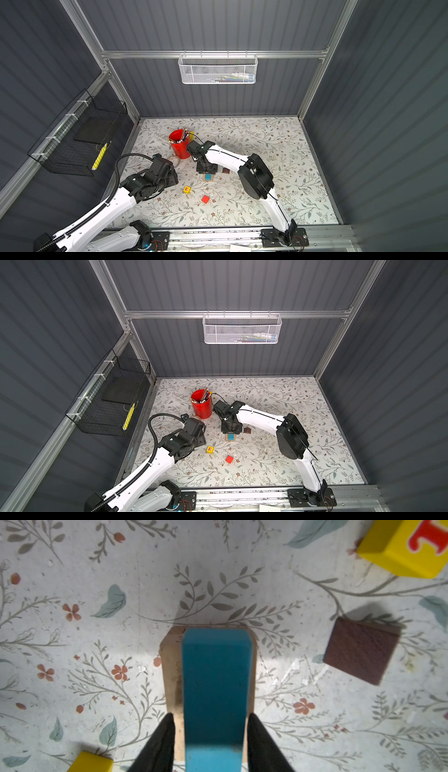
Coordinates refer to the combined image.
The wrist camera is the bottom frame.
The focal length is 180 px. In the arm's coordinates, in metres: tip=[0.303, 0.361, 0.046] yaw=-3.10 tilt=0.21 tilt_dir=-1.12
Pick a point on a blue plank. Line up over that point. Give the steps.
Blue plank: at (215, 675)
Spot straight below the gripper: (209, 724)
Gap right in the image ≈ 0.003 m
Gap up in the image ≈ 0.031 m
Image right, in the arm's axes = (cos(yaw), sin(yaw)) = (cos(-3.10), sin(-3.10)) = (-0.999, -0.042)
Image up, in the arm's axes = (-sin(yaw), cos(yaw)) = (0.042, -0.999)
Move = gap right × image right + gap up × image up = 0.003 × (-0.999, -0.042) + 0.031 × (0.042, -0.999) = (-0.002, -0.031) m
Target = tip + move = (0.303, 0.361) + (-0.002, -0.031) = (0.301, 0.330) m
Distance to move = √((-0.002)² + (-0.031)²) = 0.031 m
Lined up already (within 0.02 m)? 0.031 ≥ 0.02, so no
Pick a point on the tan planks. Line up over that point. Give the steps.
Tan planks: at (173, 675)
Spot straight below the gripper: (209, 724)
Gap right in the image ≈ -0.020 m
Gap up in the image ≈ 0.022 m
Image right, in the arm's axes = (cos(yaw), sin(yaw)) = (cos(-3.10), sin(-3.10)) = (-0.999, -0.042)
Image up, in the arm's axes = (-sin(yaw), cos(yaw)) = (0.042, -0.999)
Move = gap right × image right + gap up × image up = -0.020 × (-0.999, -0.042) + 0.022 × (0.042, -0.999) = (0.021, -0.021) m
Target = tip + move = (0.303, 0.361) + (0.021, -0.021) = (0.324, 0.340) m
Distance to move = √(0.021² + (-0.021)²) = 0.030 m
Lined up already (within 0.02 m)? 0.030 ≥ 0.02, so no
